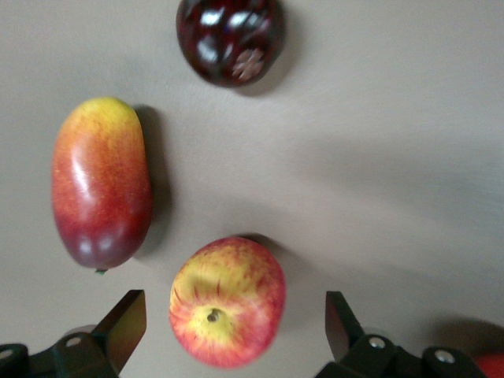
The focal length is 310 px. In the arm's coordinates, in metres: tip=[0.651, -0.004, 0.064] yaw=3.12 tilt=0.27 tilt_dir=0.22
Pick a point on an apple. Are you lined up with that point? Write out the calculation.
Apple: at (226, 301)
Where the gripper would land: (237, 305)
Error right in the image ≈ -0.006 m
Error up in the image ≈ 0.002 m
Image right, in the arm's axes = (cos(yaw), sin(yaw)) = (cos(3.12), sin(3.12)) = (-1.000, 0.022)
Image up, in the arm's axes = (-sin(yaw), cos(yaw)) = (-0.022, -1.000)
Move = error right × image right + error up × image up = -0.006 × (-1.000, 0.022) + 0.002 × (-0.022, -1.000) = (0.006, -0.002) m
New position = tip + move = (0.651, -0.004) + (0.006, -0.002) = (0.657, -0.006) m
Distance to move = √(0.006² + (-0.002)²) = 0.006 m
Lined up (within 0.02 m)? 0.006 < 0.02, so yes
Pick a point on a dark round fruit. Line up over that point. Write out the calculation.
Dark round fruit: at (229, 40)
Where the gripper would land: (237, 305)
Error right in the image ≈ -0.003 m
Error up in the image ≈ 0.139 m
Image right, in the arm's axes = (cos(yaw), sin(yaw)) = (cos(3.12), sin(3.12)) = (-1.000, 0.022)
Image up, in the arm's axes = (-sin(yaw), cos(yaw)) = (-0.022, -1.000)
Move = error right × image right + error up × image up = -0.003 × (-1.000, 0.022) + 0.139 × (-0.022, -1.000) = (0.000, -0.139) m
New position = tip + move = (0.651, -0.004) + (0.000, -0.139) = (0.651, -0.143) m
Distance to move = √(0.000² + (-0.139)²) = 0.139 m
Lined up already (within 0.02 m)? 0.139 ≥ 0.02, so no
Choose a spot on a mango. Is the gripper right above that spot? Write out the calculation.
Mango: at (101, 182)
Where the gripper would land: (237, 305)
Error right in the image ≈ -0.089 m
Error up in the image ≈ 0.065 m
Image right, in the arm's axes = (cos(yaw), sin(yaw)) = (cos(3.12), sin(3.12)) = (-1.000, 0.022)
Image up, in the arm's axes = (-sin(yaw), cos(yaw)) = (-0.022, -1.000)
Move = error right × image right + error up × image up = -0.089 × (-1.000, 0.022) + 0.065 × (-0.022, -1.000) = (0.088, -0.067) m
New position = tip + move = (0.651, -0.004) + (0.088, -0.067) = (0.739, -0.071) m
Distance to move = √(0.088² + (-0.067)²) = 0.111 m
Lined up (within 0.02 m)? 0.111 ≥ 0.02, so no
